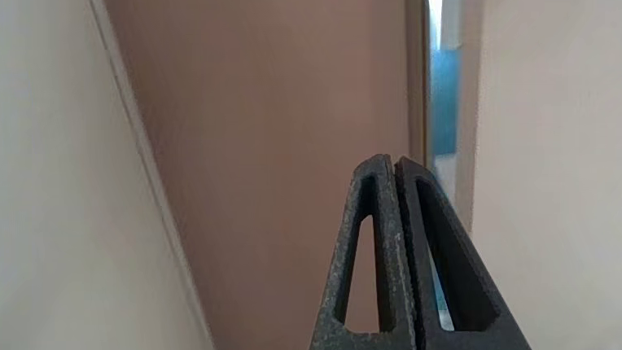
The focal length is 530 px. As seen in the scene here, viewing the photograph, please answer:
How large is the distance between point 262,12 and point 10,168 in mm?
303

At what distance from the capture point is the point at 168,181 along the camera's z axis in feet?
2.308

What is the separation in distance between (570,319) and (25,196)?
567 millimetres

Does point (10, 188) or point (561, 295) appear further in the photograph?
point (561, 295)

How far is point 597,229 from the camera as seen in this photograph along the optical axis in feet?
1.717

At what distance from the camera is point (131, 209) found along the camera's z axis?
584mm

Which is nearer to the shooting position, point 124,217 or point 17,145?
point 17,145

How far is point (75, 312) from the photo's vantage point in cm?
43.5

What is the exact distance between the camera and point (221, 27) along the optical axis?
0.585 metres

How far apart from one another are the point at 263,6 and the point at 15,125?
28.2cm

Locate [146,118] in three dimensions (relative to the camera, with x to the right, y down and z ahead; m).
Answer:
(-0.206, -0.071, 0.681)

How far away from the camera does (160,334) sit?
0.604 metres

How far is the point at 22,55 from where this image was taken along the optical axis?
431 millimetres

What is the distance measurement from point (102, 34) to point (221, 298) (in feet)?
1.355

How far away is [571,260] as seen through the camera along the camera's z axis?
21.44 inches

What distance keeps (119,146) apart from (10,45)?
0.177 meters

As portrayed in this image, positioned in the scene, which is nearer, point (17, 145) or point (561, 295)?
point (17, 145)

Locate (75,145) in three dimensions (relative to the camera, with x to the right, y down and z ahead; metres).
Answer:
(-0.210, -0.026, 0.488)

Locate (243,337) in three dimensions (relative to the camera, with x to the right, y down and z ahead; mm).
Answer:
(-108, 261, 847)

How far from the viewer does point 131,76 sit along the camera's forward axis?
63.8cm

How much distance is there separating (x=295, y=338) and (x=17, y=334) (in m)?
0.544
